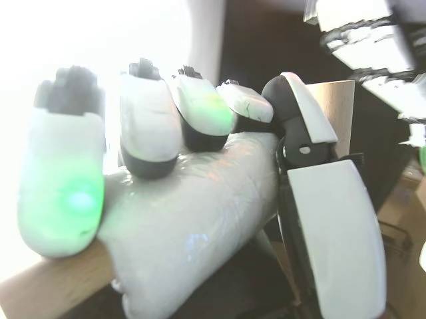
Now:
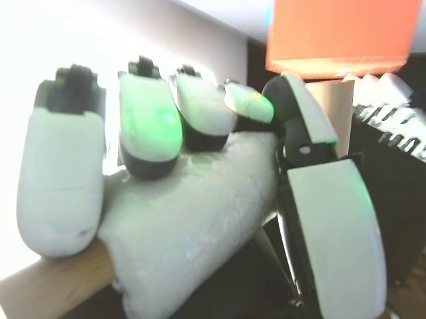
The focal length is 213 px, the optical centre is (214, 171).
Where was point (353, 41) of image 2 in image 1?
out of view
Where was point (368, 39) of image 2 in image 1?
out of view
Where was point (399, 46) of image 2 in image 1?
out of view
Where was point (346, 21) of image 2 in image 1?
out of view
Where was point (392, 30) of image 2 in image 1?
out of view
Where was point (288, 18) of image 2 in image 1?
out of view
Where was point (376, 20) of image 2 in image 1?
out of view
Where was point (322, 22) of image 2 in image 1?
out of view
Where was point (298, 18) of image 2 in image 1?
out of view
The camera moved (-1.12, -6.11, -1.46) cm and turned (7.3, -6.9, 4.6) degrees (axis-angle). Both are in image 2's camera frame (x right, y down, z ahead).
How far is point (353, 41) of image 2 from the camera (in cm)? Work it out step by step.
Match in image 1: out of view, so can't triangulate
Depth by eye ≈ 13.1 cm
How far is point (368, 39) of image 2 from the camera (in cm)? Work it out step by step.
Match in image 1: out of view, so can't triangulate
Depth by eye ≈ 12.7 cm
